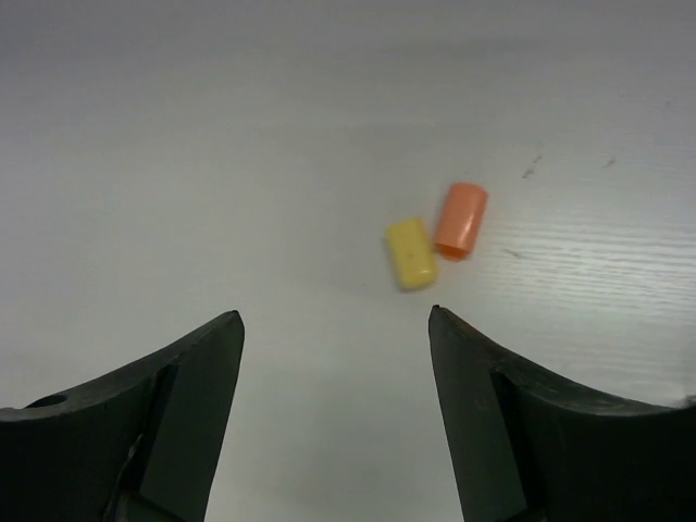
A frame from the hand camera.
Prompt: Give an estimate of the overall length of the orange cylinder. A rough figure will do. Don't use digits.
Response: two inches

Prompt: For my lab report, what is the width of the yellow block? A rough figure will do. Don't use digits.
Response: one inch

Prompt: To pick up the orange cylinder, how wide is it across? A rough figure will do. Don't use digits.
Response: one inch

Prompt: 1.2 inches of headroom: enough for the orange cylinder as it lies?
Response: yes

